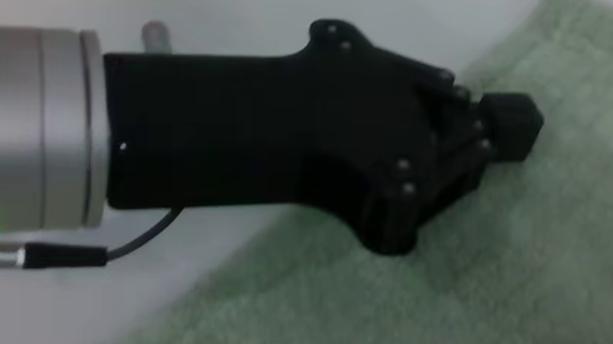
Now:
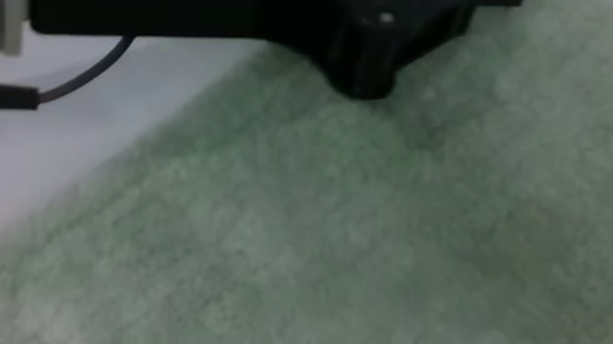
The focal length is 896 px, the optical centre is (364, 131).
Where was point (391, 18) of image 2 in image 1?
[412, 188]
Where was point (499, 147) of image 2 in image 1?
[516, 289]
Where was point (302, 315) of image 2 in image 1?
out of view
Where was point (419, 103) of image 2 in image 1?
[443, 248]
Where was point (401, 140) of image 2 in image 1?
[428, 283]
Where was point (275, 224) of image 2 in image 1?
out of view
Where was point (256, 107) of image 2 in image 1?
[298, 253]
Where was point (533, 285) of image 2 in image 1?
out of view
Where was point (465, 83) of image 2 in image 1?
[484, 229]
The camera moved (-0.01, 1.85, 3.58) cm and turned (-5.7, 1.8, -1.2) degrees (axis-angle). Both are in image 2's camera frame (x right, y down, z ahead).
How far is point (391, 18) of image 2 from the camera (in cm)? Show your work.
Match in image 1: (412, 188)
Lens distortion: small
With the camera's turn undone = (412, 188) rotated by (5.7, -1.8, 1.2) degrees = (383, 99)
Shift in y = 99 - 18 = 81 px
Pixels from centre = 99 - 131 = -32 px
Depth = (focal length * move down - pixels from centre * move ahead) / shift = (896 * 1.85 - (-32) * 3.58) / 81 = (1657.6 - (-114.56)) / 81 = 1772.16 / 81 = 21.9 cm
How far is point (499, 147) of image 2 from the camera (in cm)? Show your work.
Match in image 1: (516, 289)
Lens distortion: small
With the camera's turn undone = (516, 289) rotated by (5.7, -1.8, 1.2) degrees = (483, 201)
Shift in y = 201 - 147 = 54 px
Pixels from centre = 201 - 131 = 70 px
Depth = (focal length * move down - pixels from centre * move ahead) / shift = (896 * 1.85 - 70 * 3.58) / 54 = (1657.6 - 250.6) / 54 = 1407 / 54 = 26.1 cm
